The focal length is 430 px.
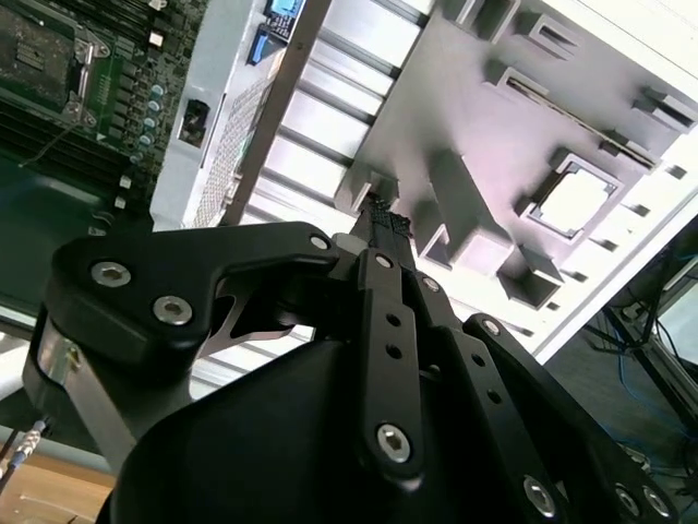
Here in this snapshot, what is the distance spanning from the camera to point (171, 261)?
84 millimetres

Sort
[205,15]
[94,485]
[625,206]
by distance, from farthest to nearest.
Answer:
[94,485]
[625,206]
[205,15]

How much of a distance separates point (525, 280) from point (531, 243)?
0.125 ft

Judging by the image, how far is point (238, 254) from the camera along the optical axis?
94 mm

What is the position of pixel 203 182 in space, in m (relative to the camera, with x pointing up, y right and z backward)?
(0.039, -0.072, -0.216)

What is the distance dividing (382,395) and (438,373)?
0.093 ft

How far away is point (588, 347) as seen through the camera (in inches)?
61.01

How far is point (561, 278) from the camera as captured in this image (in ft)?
1.22

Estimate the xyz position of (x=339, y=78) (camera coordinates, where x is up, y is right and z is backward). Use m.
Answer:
(0.139, -0.006, -0.330)

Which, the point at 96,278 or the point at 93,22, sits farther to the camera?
the point at 93,22

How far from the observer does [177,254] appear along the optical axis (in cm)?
8.6

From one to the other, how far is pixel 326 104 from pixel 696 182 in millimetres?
320

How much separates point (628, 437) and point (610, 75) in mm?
1992

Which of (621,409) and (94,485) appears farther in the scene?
(621,409)

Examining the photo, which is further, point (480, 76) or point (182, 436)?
point (480, 76)

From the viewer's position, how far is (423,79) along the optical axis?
32.4 cm

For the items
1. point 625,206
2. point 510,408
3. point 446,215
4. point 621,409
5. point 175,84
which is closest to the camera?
point 510,408

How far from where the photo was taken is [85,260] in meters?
0.07

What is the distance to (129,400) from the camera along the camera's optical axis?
0.07 metres

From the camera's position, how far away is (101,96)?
322mm

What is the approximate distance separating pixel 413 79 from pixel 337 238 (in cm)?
23.5

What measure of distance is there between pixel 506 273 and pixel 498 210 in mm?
69

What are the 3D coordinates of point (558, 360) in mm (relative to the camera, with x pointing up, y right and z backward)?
(-373, 783, -1590)
